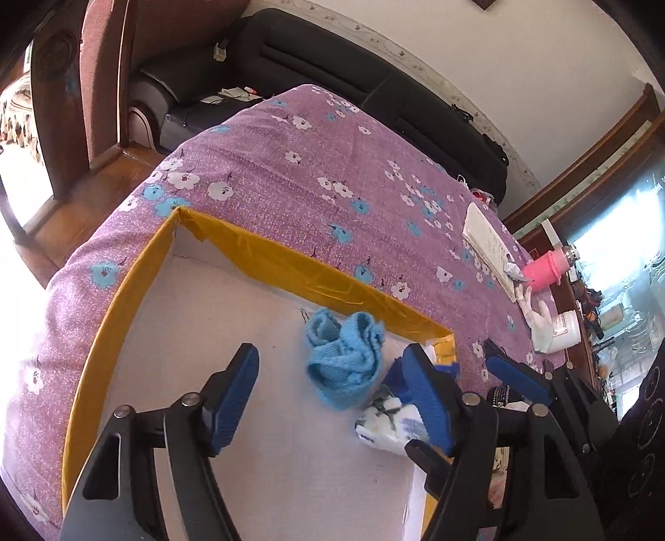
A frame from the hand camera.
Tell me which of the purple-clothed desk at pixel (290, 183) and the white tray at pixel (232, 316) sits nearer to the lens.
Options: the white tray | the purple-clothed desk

the white tray

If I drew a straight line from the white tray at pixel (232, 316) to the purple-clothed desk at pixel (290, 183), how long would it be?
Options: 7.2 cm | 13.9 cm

13.9 cm

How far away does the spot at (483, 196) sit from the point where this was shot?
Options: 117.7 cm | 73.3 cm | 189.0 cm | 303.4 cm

117.7 cm

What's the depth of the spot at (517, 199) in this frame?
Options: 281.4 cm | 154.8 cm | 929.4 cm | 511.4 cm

154.8 cm

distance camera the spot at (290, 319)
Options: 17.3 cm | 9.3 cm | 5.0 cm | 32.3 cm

17.3 cm

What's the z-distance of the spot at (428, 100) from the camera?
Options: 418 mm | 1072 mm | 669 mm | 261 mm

1072 mm

